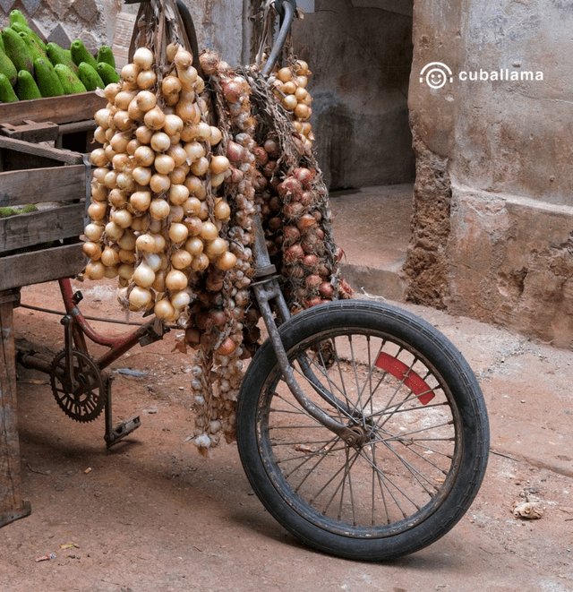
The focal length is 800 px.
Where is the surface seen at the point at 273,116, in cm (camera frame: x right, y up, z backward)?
(-4, 58, -260)

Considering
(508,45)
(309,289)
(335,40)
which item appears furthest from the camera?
(335,40)

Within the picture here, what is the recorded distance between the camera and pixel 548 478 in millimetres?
3320

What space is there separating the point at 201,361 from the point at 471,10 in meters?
2.70

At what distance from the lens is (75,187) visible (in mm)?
2621

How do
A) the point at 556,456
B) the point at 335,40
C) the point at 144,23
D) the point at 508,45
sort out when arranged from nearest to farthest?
the point at 144,23 → the point at 556,456 → the point at 508,45 → the point at 335,40

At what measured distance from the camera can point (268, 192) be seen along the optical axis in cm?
269

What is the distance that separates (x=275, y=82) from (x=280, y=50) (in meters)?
0.16

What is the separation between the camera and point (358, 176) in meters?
6.97

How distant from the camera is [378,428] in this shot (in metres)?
2.59

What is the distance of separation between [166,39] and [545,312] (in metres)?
2.86

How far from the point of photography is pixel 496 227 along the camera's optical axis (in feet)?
14.5

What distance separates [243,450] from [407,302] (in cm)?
252

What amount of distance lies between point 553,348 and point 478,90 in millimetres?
1465

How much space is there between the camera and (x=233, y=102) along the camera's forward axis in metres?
2.44

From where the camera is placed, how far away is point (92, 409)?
10.7 ft

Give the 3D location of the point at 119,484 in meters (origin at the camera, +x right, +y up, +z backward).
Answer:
(-0.63, -0.71, -3.04)

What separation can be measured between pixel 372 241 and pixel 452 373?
10.6 feet

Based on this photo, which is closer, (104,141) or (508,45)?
(104,141)

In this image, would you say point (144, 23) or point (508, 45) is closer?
point (144, 23)

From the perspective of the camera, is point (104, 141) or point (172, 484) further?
point (172, 484)

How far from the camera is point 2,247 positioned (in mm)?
2490

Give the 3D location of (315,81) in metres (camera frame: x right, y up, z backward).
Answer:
(0.24, 1.74, -6.49)
